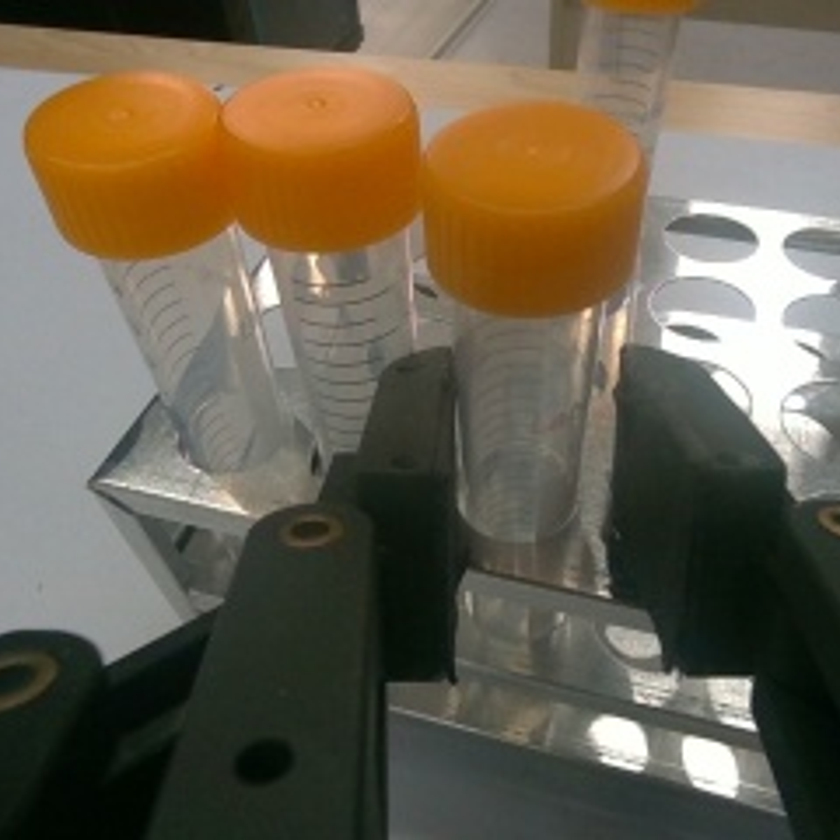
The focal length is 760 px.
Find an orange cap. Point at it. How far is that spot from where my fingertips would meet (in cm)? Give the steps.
Where the fingertips would meet: pixel (542, 464), depth: about 11.2 cm
Orange cap: pixel (530, 169), depth: about 7.0 cm
Forward = object depth - fingertip depth = 7.0 - 11.2 = -4.2 cm
Right of the fingertips: about -0.4 cm
Down from the fingertips: about -3.0 cm
Distance = sqrt(forward^2 + right^2 + down^2) = sqrt((-4.2)^2 + (-0.4)^2 + (-3.0)^2) = 5.2 cm
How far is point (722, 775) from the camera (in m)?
0.126
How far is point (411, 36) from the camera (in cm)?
220.7
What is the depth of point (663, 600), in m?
0.084
